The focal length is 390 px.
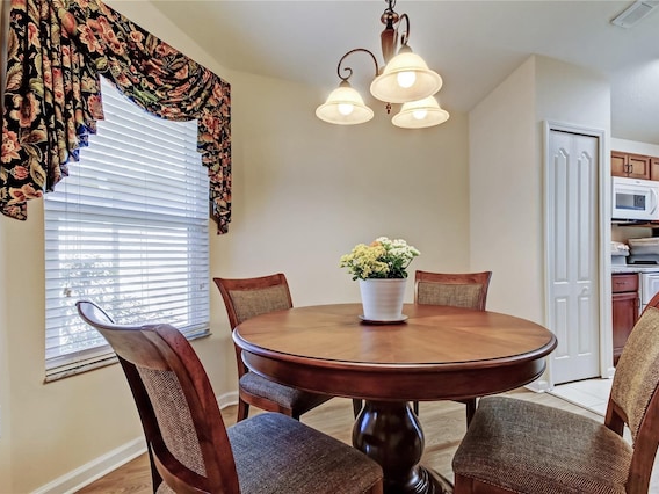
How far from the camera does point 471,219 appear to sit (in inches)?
142

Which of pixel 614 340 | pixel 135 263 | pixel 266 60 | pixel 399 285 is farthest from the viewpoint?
pixel 614 340

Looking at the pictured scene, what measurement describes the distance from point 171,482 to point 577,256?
314cm

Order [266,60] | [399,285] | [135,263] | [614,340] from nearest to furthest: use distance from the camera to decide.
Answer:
[399,285] → [135,263] → [266,60] → [614,340]

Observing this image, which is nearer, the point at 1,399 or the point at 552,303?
the point at 1,399

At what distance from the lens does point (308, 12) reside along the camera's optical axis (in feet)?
7.79

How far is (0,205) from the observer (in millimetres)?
1480

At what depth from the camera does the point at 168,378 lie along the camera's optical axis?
2.77 feet

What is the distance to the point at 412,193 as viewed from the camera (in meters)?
3.41

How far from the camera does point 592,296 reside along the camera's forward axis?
305 cm

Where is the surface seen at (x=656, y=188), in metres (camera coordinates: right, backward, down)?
(3.36, -3.85, -0.60)

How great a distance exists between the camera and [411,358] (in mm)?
1022

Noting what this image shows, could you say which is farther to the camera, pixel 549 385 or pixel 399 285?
pixel 549 385

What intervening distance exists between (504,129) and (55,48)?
302cm

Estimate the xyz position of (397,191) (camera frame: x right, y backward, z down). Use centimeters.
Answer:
(59, -335, -48)

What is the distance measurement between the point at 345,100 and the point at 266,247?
1.46 m

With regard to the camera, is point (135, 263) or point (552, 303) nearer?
point (135, 263)

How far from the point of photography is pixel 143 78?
6.63ft

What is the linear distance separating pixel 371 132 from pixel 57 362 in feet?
8.57

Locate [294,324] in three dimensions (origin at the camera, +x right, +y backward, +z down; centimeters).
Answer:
(-14, -155, 31)

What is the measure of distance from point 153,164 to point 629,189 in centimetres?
421

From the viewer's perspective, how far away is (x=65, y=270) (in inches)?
70.6

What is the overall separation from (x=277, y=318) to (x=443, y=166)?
248cm
